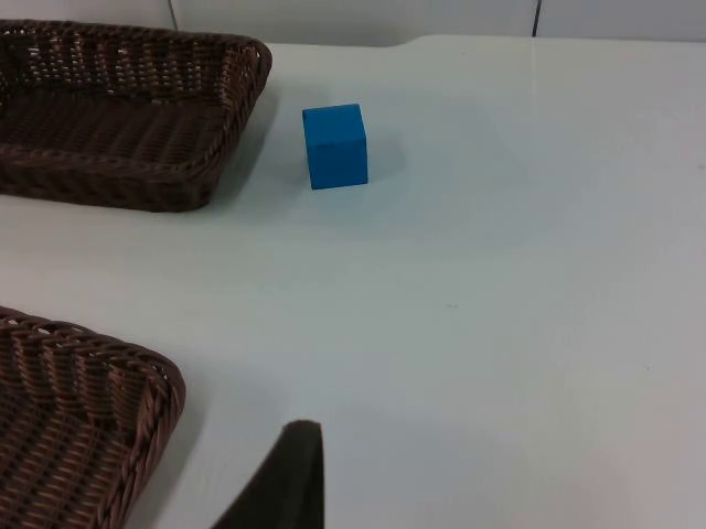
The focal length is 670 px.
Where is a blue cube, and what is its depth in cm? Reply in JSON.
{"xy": [334, 131], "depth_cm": 55.4}
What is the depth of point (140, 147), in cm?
60.3
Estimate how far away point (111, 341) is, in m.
0.406
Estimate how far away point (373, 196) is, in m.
0.573
